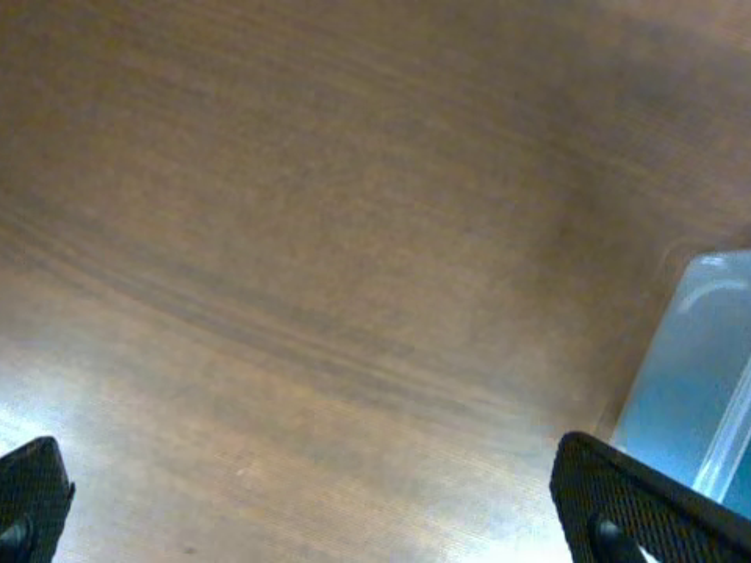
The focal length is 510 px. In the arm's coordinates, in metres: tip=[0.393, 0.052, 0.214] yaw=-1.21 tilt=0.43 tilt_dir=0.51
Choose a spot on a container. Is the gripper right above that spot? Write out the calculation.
Container: pixel (715, 424)
Where the gripper would land: (337, 325)
Gap right in the picture ≈ 0.158 m
Gap up in the picture ≈ -0.026 m
Picture right, in the arm's axes = (cos(yaw), sin(yaw)) = (cos(-1.21), sin(-1.21)) = (0.353, -0.936)
Picture up, in the arm's axes = (-sin(yaw), cos(yaw)) = (0.936, 0.353)
Move = gap right * picture right + gap up * picture up = 0.158 * (0.353, -0.936) + (-0.026) * (0.936, 0.353) = (0.031, -0.157) m
Goal = tip + move = (0.393, 0.052) + (0.031, -0.157) = (0.424, -0.105) m
Length of the move = sqrt(0.031^2 + (-0.157)^2) = 0.160 m
Lined up (within 0.02 m)? 0.160 >= 0.02, so no
